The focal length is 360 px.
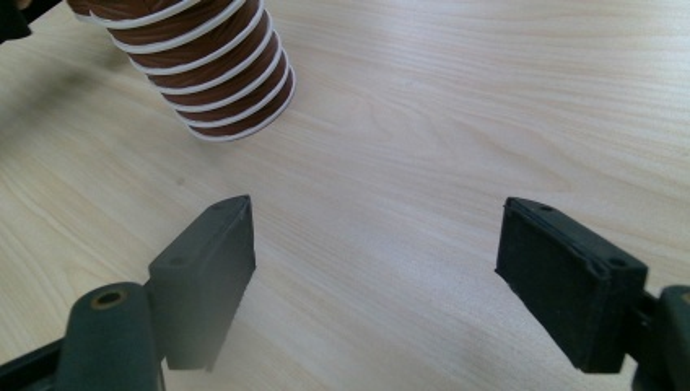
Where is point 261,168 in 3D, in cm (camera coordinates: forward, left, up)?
(22.1, 5.2, 1.6)

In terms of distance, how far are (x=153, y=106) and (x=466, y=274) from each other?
0.869 ft

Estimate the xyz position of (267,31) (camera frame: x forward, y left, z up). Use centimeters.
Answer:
(21.4, 4.7, 9.9)

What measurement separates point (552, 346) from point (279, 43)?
0.223 meters

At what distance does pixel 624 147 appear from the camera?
0.173 metres

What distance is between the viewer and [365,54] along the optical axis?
0.256m

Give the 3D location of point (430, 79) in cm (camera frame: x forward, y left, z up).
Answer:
(22.8, -5.5, 7.5)

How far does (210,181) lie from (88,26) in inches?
12.59

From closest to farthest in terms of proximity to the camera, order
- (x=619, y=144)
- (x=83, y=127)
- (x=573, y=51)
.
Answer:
(x=619, y=144), (x=573, y=51), (x=83, y=127)

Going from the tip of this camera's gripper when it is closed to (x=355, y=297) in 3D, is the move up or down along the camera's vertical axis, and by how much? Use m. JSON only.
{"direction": "down", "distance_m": 0.041}

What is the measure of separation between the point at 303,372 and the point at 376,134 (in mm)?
134

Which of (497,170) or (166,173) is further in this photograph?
(166,173)

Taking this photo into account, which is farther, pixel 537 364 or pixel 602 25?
pixel 602 25

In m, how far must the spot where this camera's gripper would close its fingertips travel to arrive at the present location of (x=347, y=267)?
0.067

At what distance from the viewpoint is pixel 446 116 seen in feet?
0.684

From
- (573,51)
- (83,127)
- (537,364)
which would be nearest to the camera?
(537,364)

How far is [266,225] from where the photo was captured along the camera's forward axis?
197 millimetres

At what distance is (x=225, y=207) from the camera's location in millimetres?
92

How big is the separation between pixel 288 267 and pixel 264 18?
14.8 cm

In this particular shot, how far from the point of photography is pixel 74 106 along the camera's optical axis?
0.312m

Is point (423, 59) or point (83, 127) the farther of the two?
point (83, 127)

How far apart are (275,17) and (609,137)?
27.0 centimetres

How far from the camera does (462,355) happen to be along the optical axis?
14.1 cm

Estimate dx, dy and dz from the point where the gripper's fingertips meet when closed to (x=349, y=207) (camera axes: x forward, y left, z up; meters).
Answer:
(0.078, 0.006, 0.000)

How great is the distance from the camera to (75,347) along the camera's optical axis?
0.052m

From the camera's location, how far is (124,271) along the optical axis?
202 millimetres

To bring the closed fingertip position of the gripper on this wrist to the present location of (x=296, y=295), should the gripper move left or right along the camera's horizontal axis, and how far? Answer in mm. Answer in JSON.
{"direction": "left", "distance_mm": 32}
